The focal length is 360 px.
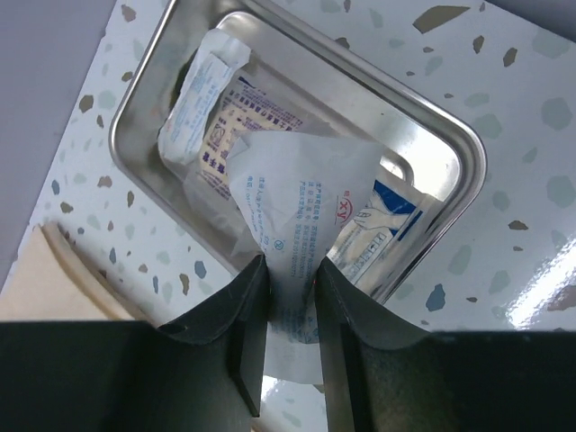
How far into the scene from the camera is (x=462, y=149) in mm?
212

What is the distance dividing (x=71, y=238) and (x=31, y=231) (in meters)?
0.062

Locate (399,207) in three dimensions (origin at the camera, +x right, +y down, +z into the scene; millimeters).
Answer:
(66, -9, 227)

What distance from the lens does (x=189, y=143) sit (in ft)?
0.932

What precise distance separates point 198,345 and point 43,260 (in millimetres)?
386

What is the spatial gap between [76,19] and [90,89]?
60 mm

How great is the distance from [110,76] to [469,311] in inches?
14.27

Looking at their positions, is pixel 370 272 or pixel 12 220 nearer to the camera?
pixel 370 272

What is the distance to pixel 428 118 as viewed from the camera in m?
0.219

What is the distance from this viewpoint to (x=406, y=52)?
0.762ft

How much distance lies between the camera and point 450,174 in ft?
0.741

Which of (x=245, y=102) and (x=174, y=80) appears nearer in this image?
(x=245, y=102)

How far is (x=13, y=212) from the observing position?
0.366 metres

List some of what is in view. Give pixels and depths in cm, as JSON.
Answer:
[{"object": "white paper sachet", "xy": [297, 198], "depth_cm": 12.4}, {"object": "steel tray", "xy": [396, 117], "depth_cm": 23.6}]

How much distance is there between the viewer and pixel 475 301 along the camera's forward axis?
0.229 m

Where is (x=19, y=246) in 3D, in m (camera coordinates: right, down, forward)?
(-0.310, 0.028, 0.393)

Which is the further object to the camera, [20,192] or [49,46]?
[20,192]

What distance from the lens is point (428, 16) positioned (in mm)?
226
